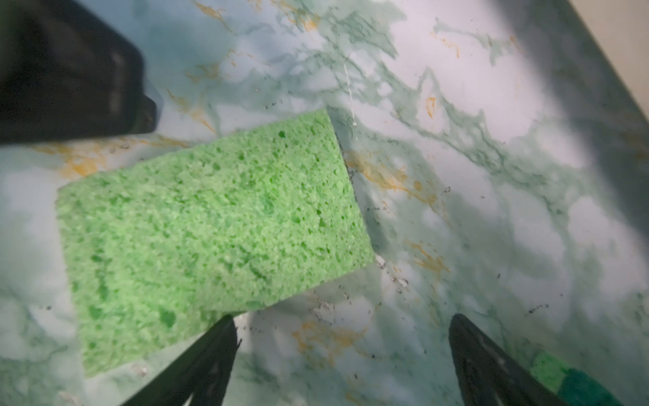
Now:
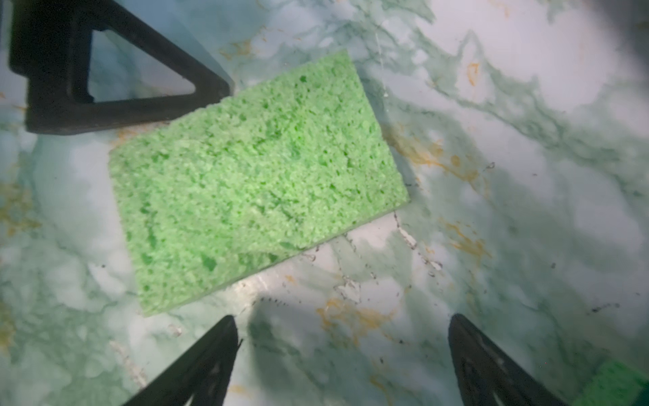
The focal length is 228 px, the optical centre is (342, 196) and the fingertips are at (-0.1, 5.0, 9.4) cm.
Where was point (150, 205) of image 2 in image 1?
[103, 252]
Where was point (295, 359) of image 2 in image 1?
[272, 385]
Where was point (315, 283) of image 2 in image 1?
[291, 307]
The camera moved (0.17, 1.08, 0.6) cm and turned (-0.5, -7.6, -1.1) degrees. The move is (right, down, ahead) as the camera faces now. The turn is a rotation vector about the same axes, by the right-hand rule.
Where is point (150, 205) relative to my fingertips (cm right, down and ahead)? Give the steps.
In image 1: (103, 252)
Lens distortion: small, but non-square pixels can throw off triangulation
Estimated depth ≈ 9.4 cm
Right of the camera = (x − centre x) × depth / focal length = (150 − 342) × 9.4 / 228 = -7.9 cm
Down from the camera = (y − centre y) × depth / focal length = (205 − 196) × 9.4 / 228 = 0.4 cm
Offset = (right, down, depth) − fingertips = (-7.9, 0.4, 9.4) − (-0.1, 5.0, 9.4) = (-7.8, -4.6, 0.0) cm
Would closing now pinch that exact spot? no
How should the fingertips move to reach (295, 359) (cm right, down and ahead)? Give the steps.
In image 1: (272, 385)
Lens distortion: small, but non-square pixels can throw off triangulation
Estimated depth ≈ 10.4 cm
Right of the camera ≈ -2.2 cm
Down from the camera ≈ 7.0 cm
Offset = (right, down, depth) − fingertips = (-2.2, 7.0, 10.4) − (-0.1, 5.0, 9.4) = (-2.1, 2.0, 1.0) cm
Would closing now pinch that exact spot? no
